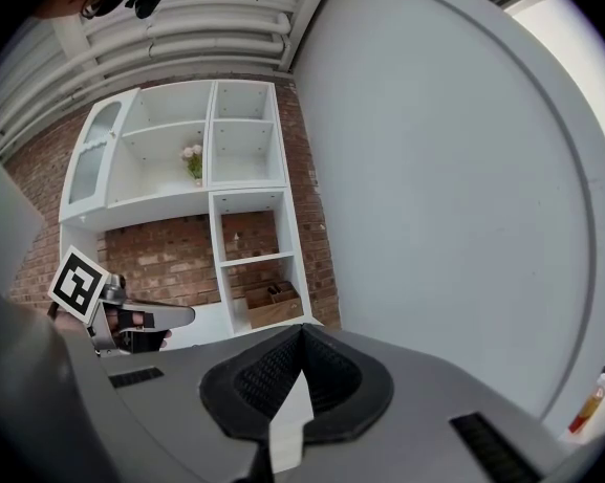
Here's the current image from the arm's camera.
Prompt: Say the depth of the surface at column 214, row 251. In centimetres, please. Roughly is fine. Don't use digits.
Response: Forty-seven centimetres.

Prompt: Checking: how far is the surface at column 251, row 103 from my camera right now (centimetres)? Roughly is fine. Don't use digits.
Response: Seventy-two centimetres.

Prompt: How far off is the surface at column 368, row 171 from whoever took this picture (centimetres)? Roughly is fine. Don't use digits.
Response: Sixty-one centimetres.

